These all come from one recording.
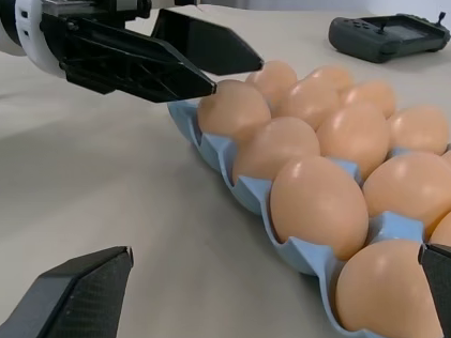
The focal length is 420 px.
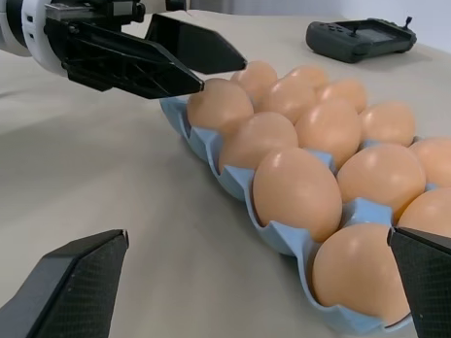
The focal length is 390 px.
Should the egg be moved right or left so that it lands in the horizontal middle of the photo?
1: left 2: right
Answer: 1
